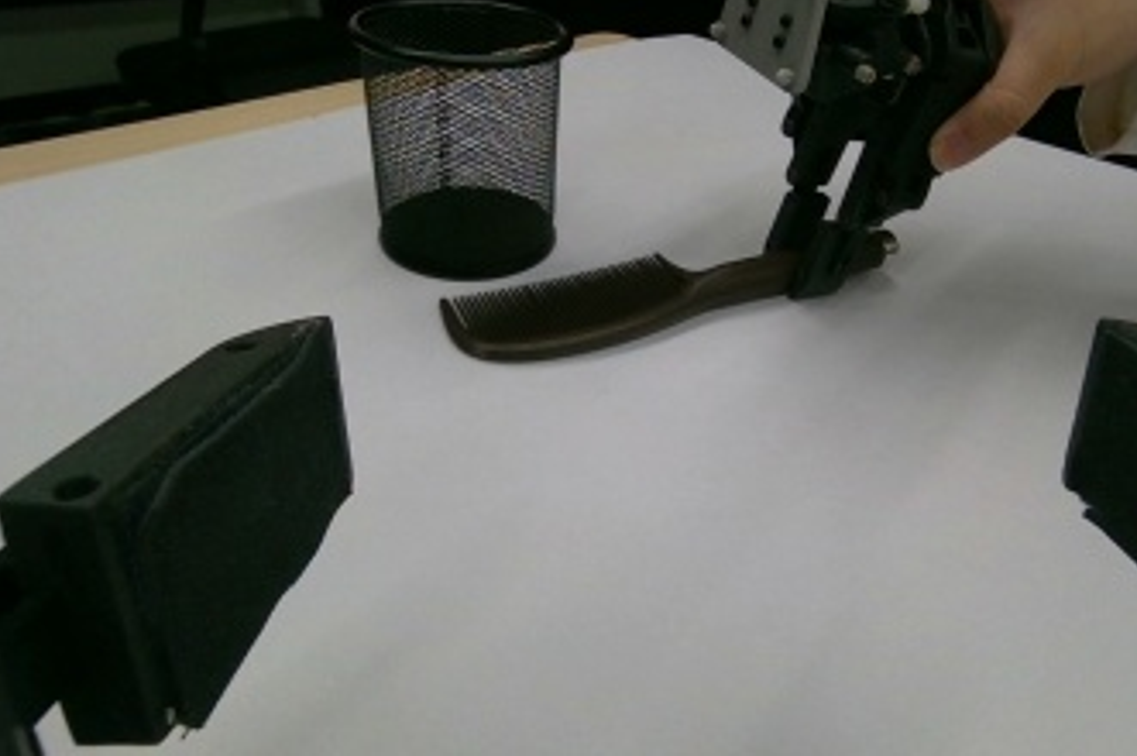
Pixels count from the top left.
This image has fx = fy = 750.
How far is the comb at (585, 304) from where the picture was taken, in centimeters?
approximately 32 centimeters
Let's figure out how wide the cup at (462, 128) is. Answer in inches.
approximately 3 inches
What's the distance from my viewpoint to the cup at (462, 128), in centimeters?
approximately 29 centimeters
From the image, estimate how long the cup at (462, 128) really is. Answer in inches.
approximately 5 inches
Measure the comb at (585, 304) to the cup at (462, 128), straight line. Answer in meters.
approximately 0.09 meters
